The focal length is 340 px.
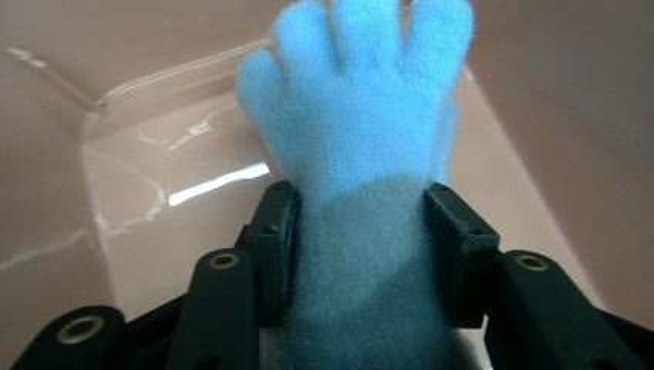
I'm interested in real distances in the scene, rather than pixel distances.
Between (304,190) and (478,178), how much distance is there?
0.311 feet

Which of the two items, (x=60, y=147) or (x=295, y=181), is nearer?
(x=295, y=181)

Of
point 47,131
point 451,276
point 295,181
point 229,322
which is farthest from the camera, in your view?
point 47,131

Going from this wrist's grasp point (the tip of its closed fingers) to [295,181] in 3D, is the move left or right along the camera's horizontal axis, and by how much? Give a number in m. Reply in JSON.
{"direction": "left", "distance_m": 0.019}

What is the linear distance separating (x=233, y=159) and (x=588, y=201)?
14.8 centimetres

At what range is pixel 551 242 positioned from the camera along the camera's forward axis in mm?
143

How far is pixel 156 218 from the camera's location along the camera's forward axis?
140mm

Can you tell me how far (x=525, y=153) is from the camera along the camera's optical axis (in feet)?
0.49

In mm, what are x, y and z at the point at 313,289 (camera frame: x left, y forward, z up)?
(3, 76, -23)

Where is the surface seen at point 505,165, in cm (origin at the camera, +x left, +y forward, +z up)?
(-8.1, 15.2, 0.9)

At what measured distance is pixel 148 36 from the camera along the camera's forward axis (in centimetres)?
12.7

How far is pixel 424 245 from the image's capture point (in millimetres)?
82

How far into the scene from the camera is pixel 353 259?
7.7 centimetres

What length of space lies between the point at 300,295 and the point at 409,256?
1.06 inches

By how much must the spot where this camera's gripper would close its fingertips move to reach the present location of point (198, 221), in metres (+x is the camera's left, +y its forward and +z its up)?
(0.064, 0.028, -0.008)

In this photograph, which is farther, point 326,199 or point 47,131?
point 47,131

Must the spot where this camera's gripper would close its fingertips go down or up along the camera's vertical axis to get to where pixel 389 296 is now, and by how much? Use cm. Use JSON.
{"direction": "down", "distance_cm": 1.7}

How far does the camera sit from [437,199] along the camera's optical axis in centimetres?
8.5

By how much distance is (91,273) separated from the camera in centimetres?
13.0

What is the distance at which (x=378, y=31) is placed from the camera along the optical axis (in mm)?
100

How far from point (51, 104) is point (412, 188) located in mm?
134

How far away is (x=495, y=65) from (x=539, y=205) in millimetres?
68

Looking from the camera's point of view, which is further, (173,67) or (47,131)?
(173,67)

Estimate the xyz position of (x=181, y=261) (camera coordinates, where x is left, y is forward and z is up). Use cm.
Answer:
(6.0, 13.7, -3.1)

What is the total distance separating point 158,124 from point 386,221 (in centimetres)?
11.8

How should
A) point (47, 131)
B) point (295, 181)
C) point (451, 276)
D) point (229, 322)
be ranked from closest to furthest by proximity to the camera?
point (229, 322) < point (451, 276) < point (295, 181) < point (47, 131)

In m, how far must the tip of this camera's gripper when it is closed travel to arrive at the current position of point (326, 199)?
0.03
